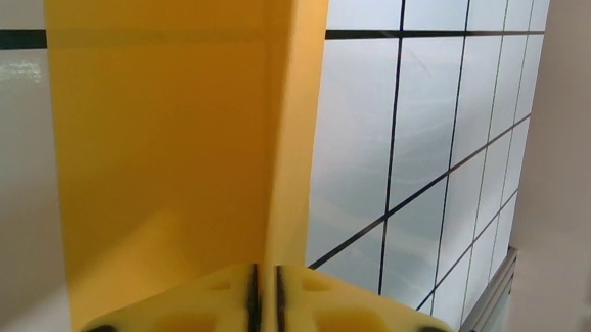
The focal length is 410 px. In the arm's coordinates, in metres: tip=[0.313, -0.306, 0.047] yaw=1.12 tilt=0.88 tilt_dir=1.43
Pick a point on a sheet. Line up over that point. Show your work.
Sheet: pixel (172, 92)
Going straight down, the gripper lands at: (177, 236)
Offset right in the picture ≈ 0.001 m
Offset up in the picture ≈ 0.042 m
Picture right, in the arm's axes = (cos(yaw), sin(yaw)) = (cos(1.12), sin(1.12)) = (0.436, 0.900)
Picture up, in the arm's axes = (-sin(yaw), cos(yaw)) = (-0.900, 0.436)
Move = offset right × picture right + offset up × picture up = 0.001 × (0.436, 0.900) + 0.042 × (-0.900, 0.436) = (-0.037, 0.019) m
Target = tip + move = (0.313, -0.306) + (-0.037, 0.019) = (0.276, -0.287) m
Distance to move = √((-0.037)² + 0.019²) = 0.042 m
Lined up before moving (within 0.02 m)? 0.042 ≥ 0.02, so no
